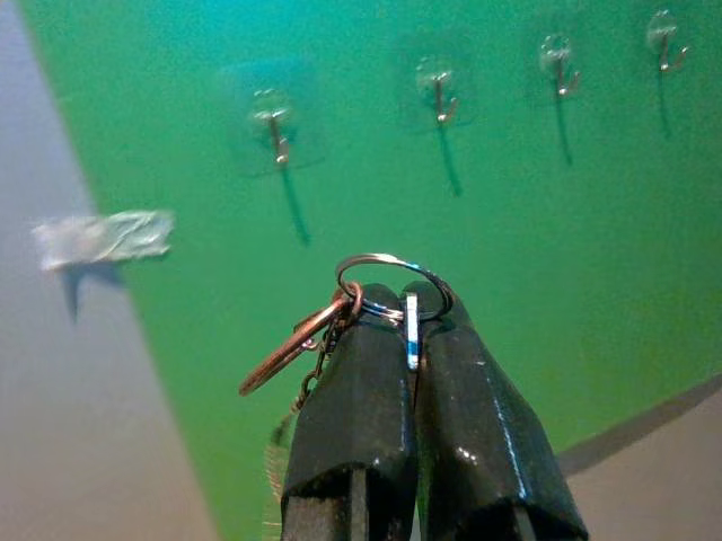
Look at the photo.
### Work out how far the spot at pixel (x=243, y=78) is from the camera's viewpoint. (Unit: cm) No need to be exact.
24

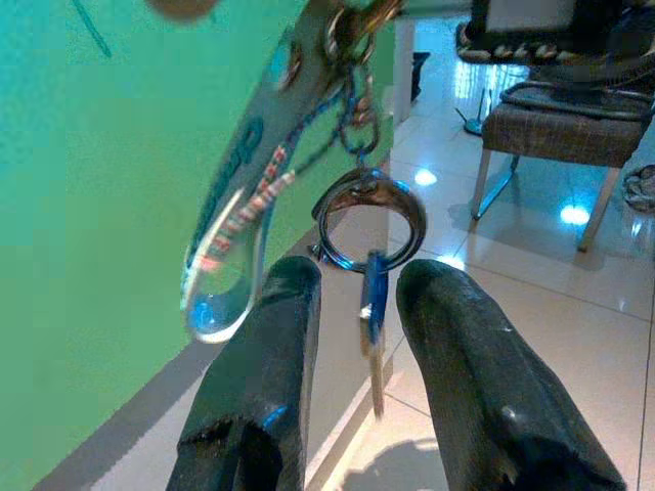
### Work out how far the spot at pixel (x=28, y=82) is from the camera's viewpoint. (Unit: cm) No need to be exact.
23

